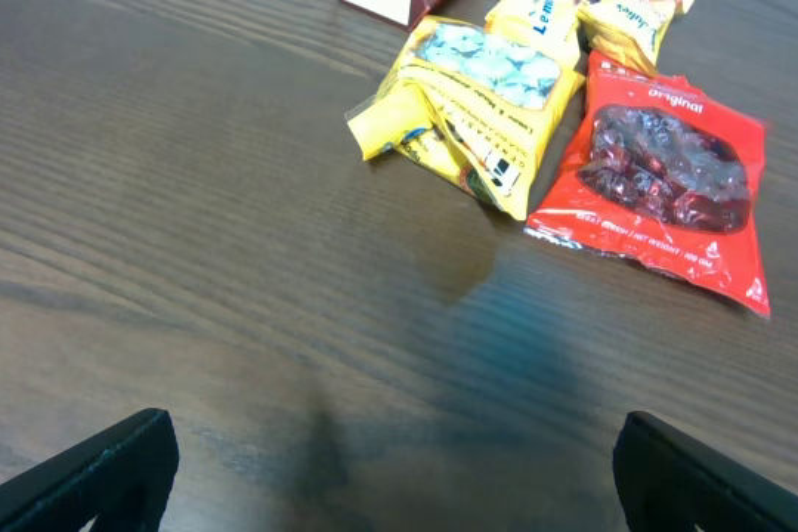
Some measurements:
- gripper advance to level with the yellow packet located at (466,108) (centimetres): 16.2
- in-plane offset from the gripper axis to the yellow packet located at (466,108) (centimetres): right by 3.5 and up by 4.0
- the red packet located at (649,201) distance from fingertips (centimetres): 19.2
